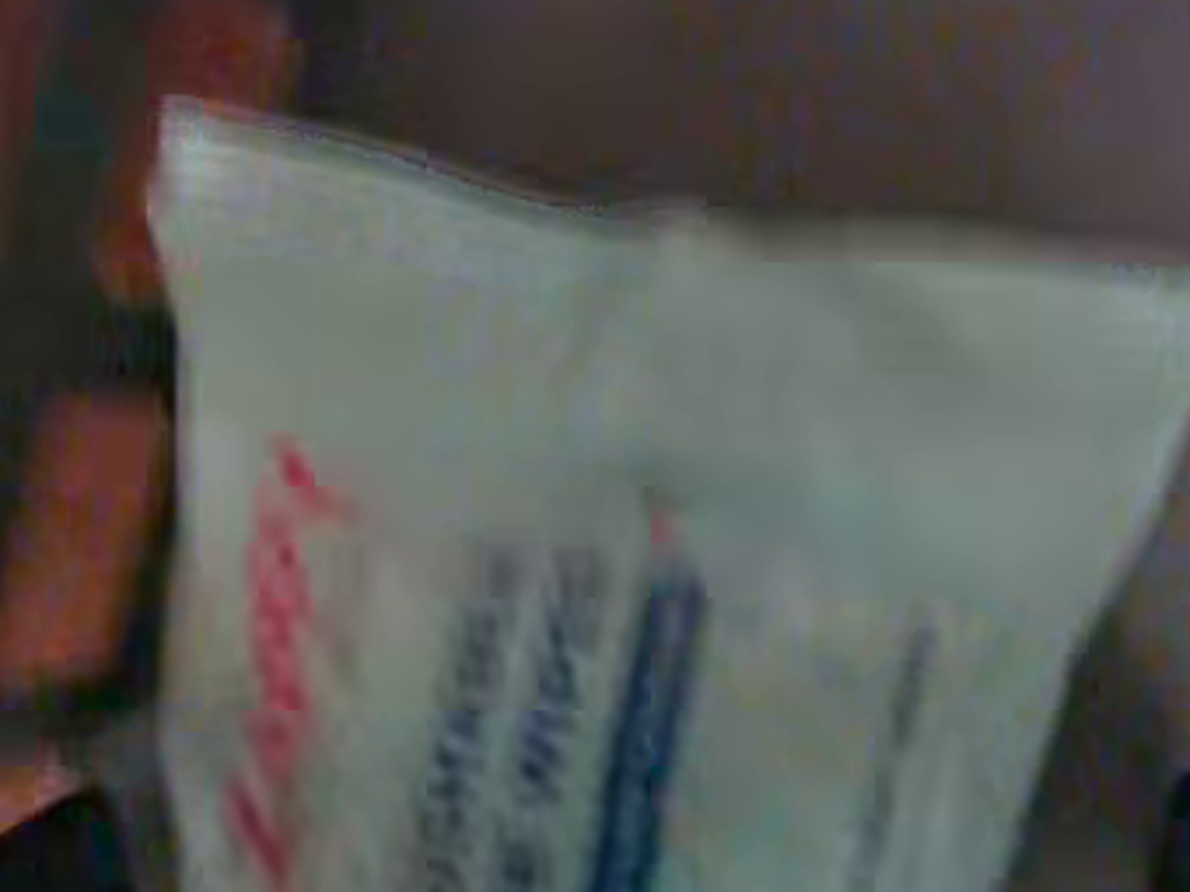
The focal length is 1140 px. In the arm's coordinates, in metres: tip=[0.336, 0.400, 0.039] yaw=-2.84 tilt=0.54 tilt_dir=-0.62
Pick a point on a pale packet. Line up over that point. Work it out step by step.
Pale packet: pixel (652, 620)
Going straight down, the gripper lands at: (642, 848)
Error right in the image: about 0.005 m
Error up in the image: about 0.022 m
Image right, in the arm's axes = (cos(yaw), sin(yaw)) = (cos(-2.84), sin(-2.84)) = (-0.955, -0.297)
Image up, in the arm's axes = (-sin(yaw), cos(yaw)) = (0.297, -0.955)
Move = error right * image right + error up * image up = 0.005 * (-0.955, -0.297) + 0.022 * (0.297, -0.955) = (0.002, -0.022) m
New position = tip + move = (0.336, 0.400) + (0.002, -0.022) = (0.338, 0.378) m
Length of the move = sqrt(0.002^2 + (-0.022)^2) = 0.022 m
Lined up already (within 0.02 m)? 0.022 >= 0.02, so no
